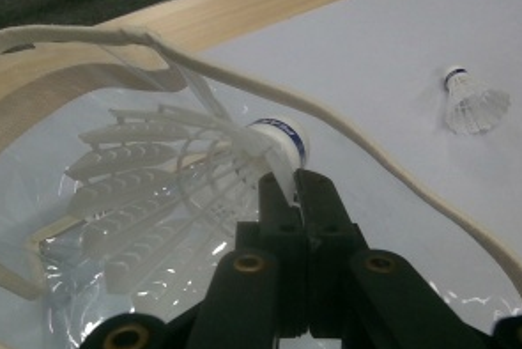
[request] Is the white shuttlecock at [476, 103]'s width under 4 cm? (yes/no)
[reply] no
